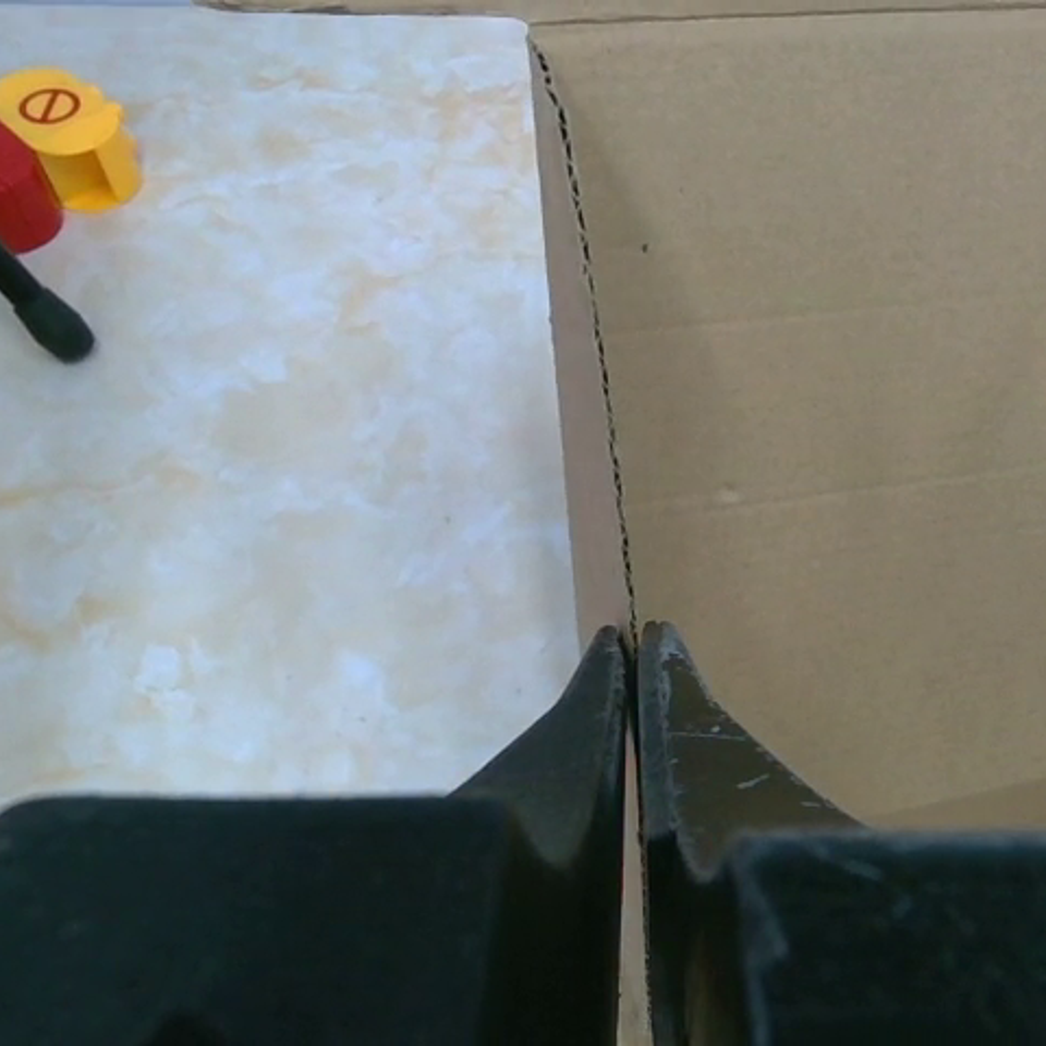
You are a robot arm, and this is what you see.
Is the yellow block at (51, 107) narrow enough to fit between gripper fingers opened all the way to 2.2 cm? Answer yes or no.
no
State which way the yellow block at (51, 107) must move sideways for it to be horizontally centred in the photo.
right
